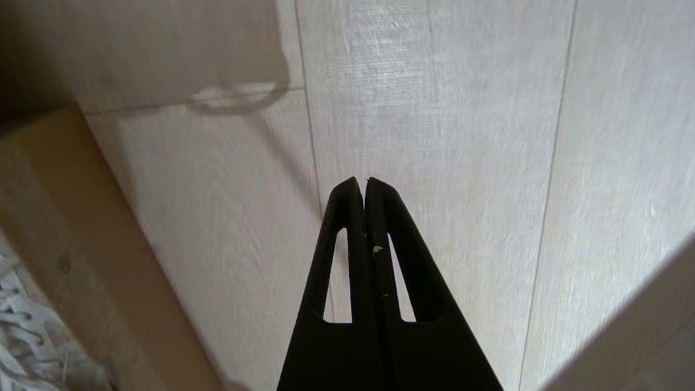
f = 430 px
true distance the box wall located at 88,264 to pixel 287,100:
177 millimetres
true distance pixel 521,289 to pixel 474,44:
242 millimetres
true distance pixel 501,260 to pixel 27,364:
390 millimetres
true distance pixel 7,197 to pixel 140,211:
130 millimetres
